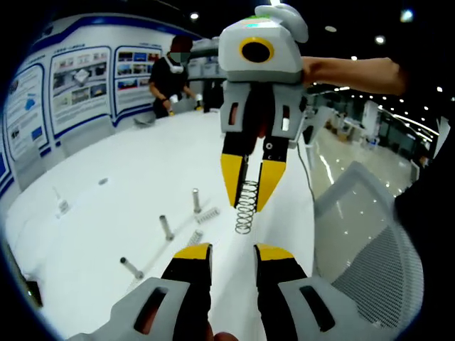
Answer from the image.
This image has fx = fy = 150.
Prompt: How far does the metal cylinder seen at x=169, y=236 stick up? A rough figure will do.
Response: roughly 6 cm

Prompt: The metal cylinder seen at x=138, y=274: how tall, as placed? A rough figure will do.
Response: roughly 6 cm

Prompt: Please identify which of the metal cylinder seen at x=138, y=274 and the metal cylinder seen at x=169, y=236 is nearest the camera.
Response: the metal cylinder seen at x=138, y=274

